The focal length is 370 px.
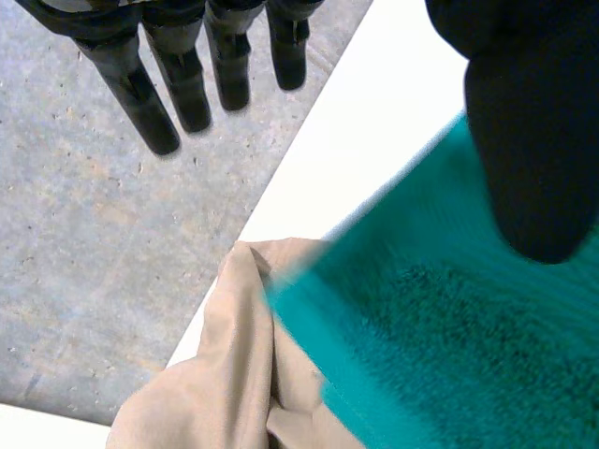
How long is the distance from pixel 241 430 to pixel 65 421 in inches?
14.47

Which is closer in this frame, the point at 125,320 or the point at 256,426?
the point at 256,426

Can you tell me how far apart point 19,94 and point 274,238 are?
1.014 feet

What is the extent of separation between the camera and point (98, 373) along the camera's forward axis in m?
0.470

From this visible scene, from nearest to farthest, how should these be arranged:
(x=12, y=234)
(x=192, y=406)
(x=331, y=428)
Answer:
(x=331, y=428) → (x=192, y=406) → (x=12, y=234)

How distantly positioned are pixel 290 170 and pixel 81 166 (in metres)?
0.241

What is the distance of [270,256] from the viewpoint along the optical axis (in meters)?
0.368

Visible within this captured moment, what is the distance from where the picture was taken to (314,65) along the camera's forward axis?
50.0cm

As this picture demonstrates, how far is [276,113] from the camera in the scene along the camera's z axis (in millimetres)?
491

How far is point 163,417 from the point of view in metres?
0.224

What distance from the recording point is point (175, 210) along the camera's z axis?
0.466 metres

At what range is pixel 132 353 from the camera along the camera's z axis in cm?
48.1

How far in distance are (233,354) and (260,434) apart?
0.172ft

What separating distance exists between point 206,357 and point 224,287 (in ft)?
0.161

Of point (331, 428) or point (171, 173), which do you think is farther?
point (171, 173)

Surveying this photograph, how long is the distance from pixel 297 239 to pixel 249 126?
0.205m

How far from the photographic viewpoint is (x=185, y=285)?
1.609ft

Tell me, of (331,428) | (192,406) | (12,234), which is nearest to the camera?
(331,428)

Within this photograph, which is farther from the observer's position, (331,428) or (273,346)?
(273,346)

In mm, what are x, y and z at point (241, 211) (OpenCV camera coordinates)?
(-80, -21, 499)

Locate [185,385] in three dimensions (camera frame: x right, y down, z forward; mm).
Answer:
(-75, 103, 238)

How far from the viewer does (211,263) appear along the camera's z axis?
498 millimetres

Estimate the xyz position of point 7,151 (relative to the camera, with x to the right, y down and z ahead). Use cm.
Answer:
(-31.4, -8.2, 39.0)
